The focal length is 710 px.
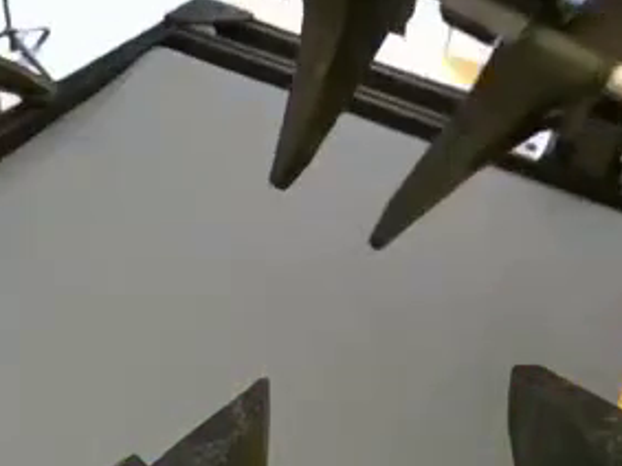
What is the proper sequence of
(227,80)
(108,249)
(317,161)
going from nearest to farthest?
(108,249)
(317,161)
(227,80)

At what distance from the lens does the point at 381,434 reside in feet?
1.157

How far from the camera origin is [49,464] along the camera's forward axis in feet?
1.030

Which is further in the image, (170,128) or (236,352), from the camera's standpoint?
(170,128)

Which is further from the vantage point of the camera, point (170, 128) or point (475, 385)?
point (170, 128)

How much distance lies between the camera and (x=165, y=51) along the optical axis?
2.046 ft

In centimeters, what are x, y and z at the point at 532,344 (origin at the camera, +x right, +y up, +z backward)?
(13.1, -6.6, -41.7)

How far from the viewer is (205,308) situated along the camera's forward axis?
40.1 cm

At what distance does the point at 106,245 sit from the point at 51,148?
0.110 meters

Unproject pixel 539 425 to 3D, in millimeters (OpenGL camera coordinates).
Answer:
(29, -24, -89)

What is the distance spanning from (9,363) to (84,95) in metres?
0.257

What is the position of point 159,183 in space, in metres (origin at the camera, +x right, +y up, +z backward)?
(-0.103, 0.033, -0.483)

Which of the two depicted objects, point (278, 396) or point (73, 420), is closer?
point (73, 420)

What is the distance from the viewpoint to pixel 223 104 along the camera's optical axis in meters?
0.571

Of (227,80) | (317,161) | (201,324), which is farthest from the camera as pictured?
(227,80)

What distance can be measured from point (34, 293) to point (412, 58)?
41.2cm

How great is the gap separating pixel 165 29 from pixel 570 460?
1.988 feet

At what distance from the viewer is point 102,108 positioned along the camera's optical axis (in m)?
0.544

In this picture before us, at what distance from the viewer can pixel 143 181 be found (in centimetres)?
48.3

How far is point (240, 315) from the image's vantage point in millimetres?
402

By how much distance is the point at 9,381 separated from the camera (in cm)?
34.6

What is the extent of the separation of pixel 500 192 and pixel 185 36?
0.302m

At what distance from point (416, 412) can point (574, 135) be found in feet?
0.804
